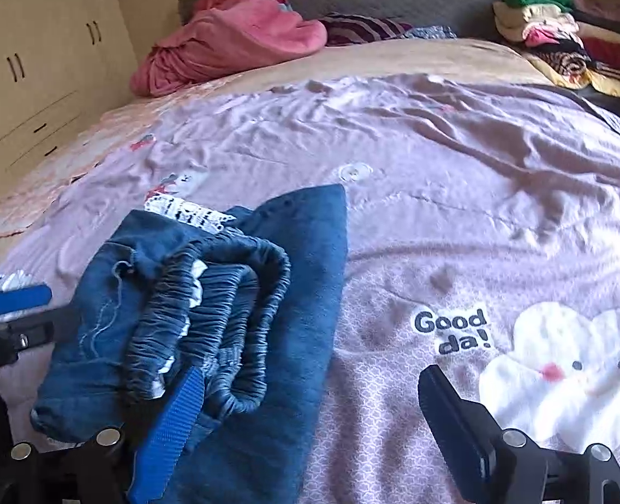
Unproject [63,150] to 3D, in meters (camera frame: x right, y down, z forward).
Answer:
(-1.028, -0.454, 1.081)

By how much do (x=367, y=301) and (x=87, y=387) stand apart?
0.553 feet

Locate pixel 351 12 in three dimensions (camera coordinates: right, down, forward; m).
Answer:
(0.241, -1.447, 1.623)

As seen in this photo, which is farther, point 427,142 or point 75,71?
point 75,71

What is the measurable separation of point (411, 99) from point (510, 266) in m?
0.42

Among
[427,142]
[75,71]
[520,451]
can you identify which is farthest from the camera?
[75,71]

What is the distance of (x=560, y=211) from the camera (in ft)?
0.71

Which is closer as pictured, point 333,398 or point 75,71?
point 333,398

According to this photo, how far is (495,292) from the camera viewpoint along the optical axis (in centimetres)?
18.0

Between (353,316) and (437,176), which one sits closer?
(353,316)

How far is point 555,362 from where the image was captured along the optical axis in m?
0.14

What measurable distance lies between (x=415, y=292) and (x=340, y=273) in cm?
4.6

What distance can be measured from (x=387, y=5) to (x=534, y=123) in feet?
5.64

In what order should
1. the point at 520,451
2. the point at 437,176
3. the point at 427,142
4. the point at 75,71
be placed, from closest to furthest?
the point at 520,451, the point at 437,176, the point at 427,142, the point at 75,71

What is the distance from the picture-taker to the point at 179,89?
1344mm

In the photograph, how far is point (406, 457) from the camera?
0.409 feet

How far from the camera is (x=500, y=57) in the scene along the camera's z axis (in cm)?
89.3

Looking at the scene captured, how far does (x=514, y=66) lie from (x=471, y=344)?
3.397 ft

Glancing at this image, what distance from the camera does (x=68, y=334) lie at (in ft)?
0.47

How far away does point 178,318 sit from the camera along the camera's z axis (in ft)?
0.48

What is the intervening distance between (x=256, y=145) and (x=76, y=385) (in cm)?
35.4

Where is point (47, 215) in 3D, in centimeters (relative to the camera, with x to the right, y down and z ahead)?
(-46.8, -7.7, 46.1)

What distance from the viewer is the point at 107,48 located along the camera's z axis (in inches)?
80.91
